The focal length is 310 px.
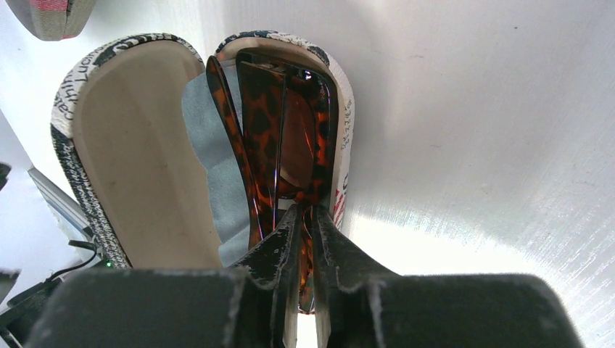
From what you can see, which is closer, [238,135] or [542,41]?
[542,41]

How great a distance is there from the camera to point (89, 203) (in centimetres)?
9.5

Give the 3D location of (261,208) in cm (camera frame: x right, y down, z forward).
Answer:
(-2.1, 1.5, 13.6)

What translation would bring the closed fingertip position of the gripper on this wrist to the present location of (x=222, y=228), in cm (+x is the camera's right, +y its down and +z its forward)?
(-4.3, 1.1, 1.0)

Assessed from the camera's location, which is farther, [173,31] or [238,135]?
[173,31]

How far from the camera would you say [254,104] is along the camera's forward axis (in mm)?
114

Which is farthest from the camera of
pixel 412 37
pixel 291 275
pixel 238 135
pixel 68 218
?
pixel 68 218

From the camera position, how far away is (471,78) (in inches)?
3.54

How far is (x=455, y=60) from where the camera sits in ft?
0.296

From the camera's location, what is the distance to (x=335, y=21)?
10.5cm

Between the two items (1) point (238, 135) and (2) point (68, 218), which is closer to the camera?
(1) point (238, 135)

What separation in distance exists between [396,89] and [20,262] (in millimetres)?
877

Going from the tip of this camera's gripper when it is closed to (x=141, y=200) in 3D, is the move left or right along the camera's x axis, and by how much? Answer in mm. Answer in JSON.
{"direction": "left", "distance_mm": 61}

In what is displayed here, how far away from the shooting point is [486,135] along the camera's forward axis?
0.311 ft

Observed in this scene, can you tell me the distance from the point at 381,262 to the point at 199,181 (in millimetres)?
94

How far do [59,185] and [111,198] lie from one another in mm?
539

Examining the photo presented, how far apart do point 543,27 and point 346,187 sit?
3.38 inches

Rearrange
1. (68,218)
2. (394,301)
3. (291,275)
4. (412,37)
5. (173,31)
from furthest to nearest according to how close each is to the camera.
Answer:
(68,218) → (173,31) → (412,37) → (291,275) → (394,301)

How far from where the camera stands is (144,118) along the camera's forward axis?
0.109 meters

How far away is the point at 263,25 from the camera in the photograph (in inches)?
4.86

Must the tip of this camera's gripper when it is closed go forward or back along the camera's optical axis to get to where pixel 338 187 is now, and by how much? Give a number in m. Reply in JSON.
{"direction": "back", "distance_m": 0.025}

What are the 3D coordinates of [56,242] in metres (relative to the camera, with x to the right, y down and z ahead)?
(-0.579, 0.156, 0.704)

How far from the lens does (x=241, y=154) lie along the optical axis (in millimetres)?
125

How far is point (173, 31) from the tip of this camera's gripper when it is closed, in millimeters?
112

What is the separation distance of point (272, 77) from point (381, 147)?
0.048 metres

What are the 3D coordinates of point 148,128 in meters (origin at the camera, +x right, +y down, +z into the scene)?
(-0.059, -0.017, 0.112)

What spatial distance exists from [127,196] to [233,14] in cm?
8.3
